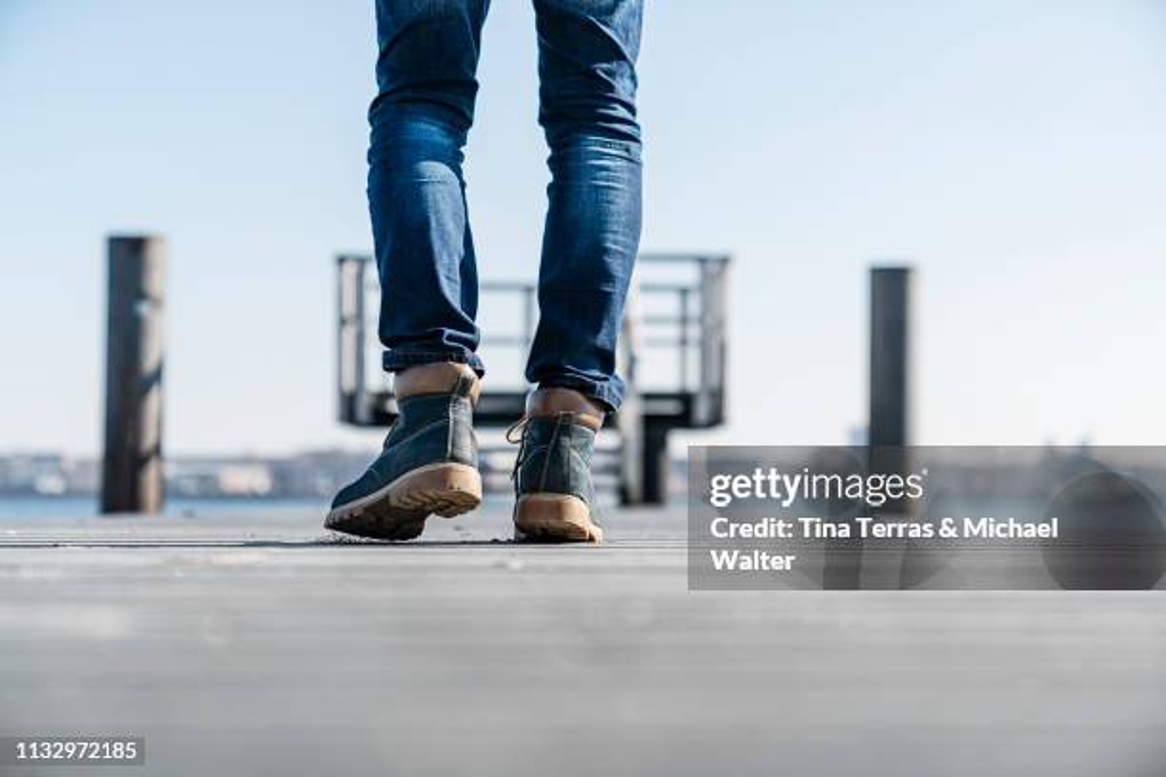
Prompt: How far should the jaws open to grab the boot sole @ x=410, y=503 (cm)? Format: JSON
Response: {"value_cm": 9.8}

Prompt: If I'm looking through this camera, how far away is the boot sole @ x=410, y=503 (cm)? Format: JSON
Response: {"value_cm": 369.9}

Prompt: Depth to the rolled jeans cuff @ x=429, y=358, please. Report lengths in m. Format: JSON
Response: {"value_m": 3.714}

